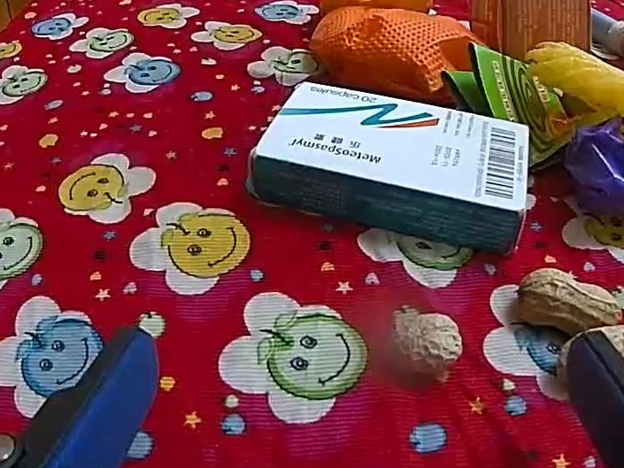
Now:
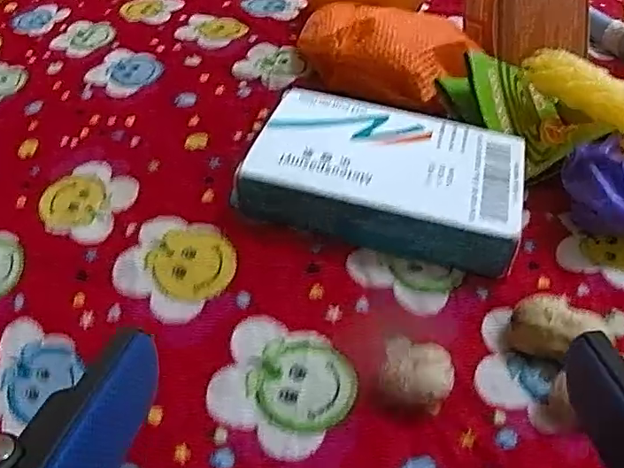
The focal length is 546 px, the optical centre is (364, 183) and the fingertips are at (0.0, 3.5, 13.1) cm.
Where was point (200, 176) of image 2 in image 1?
[216, 164]
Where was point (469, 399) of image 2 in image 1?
[478, 367]
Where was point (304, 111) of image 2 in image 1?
[316, 100]
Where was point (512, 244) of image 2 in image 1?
[517, 220]
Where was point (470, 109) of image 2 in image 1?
[476, 100]
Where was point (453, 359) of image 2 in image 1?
[461, 329]
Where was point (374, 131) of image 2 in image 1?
[383, 117]
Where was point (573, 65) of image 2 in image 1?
[574, 54]
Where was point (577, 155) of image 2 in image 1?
[579, 138]
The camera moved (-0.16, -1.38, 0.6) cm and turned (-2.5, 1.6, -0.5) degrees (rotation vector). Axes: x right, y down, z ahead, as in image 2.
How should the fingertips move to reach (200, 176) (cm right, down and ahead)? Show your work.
Same point in image 1: (216, 164)
Lens distortion: small
Without the rotation = (216, 164) rotated by (2.5, -1.6, 0.5) degrees = (199, 138)
Shift in y = 138 - 176 = -38 px
Pixels from centre = 138 - 183 = -45 px
Depth = (focal length × move down - pixels from centre × move ahead) / shift = (546 × (-1.38) - (-45) × 0.6) / (-38) = (-753.48 - (-27)) / (-38) = -726.48 / (-38) = 19.1 cm
Right of the camera ≈ -5.9 cm
Down from the camera ≈ -0.2 cm
From the fingertips = (right, down, depth) - fingertips = (-5.9, -0.2, 19.1) - (0.0, 3.5, 13.1) = (-5.9, -3.7, 6.0) cm
Between the fingers? no
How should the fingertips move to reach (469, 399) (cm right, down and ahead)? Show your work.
Same point in image 1: (478, 367)
Lens distortion: too large to triangulate
Depth ≈ 13.6 cm
Right of the camera ≈ 2.8 cm
Down from the camera ≈ 5.8 cm
From the fingertips = (right, down, depth) - fingertips = (2.8, 5.8, 13.6) - (0.0, 3.5, 13.1) = (2.8, 2.3, 0.5) cm
Between the fingers? no
